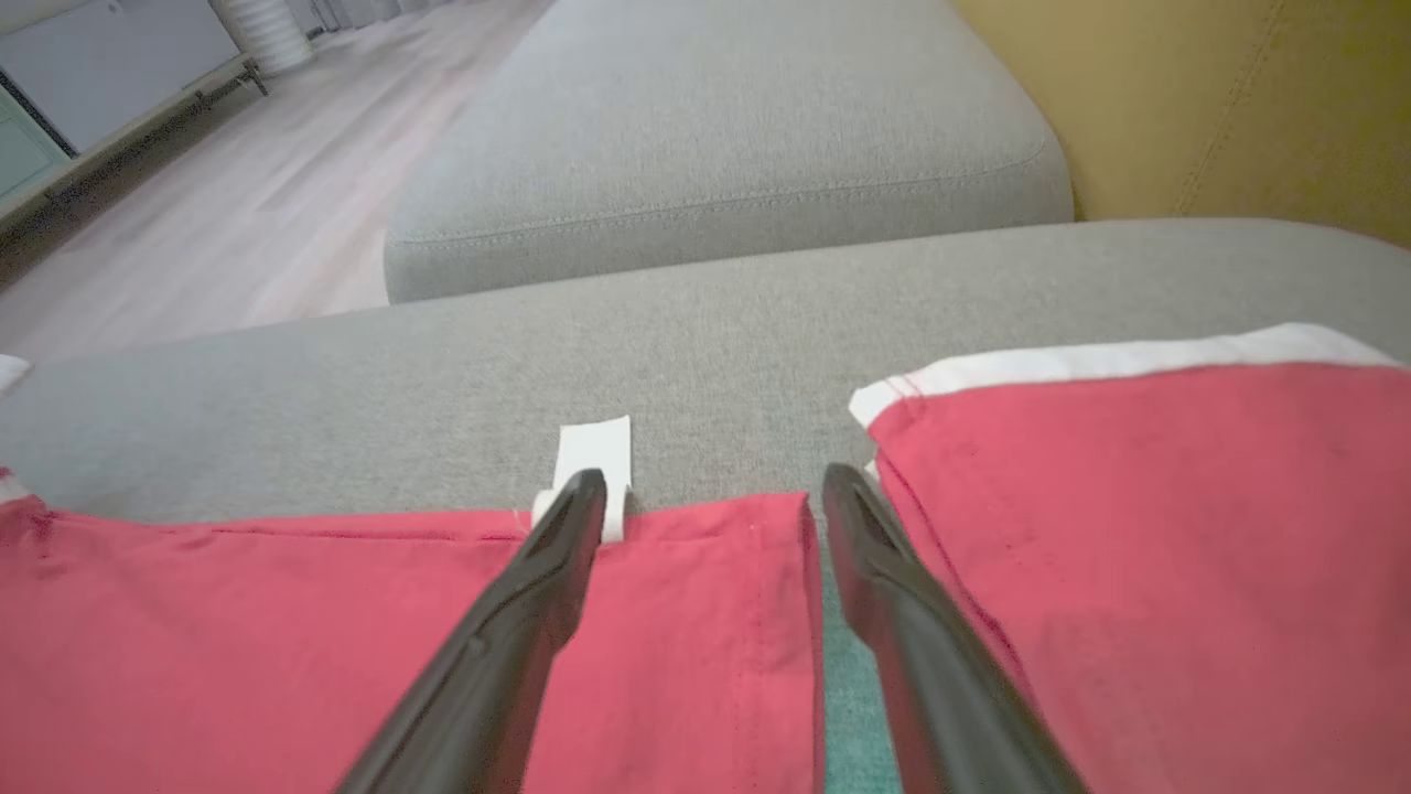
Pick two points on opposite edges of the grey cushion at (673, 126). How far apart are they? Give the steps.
Real size ≈ 49.6 cm
Opposite edges: (427, 157), (1018, 85)
Size in the image = sqrt((1018 - 427)^2 + (157 - 85)^2) = 595 px
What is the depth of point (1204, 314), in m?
0.20
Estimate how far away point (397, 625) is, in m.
0.15
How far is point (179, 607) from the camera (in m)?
0.16
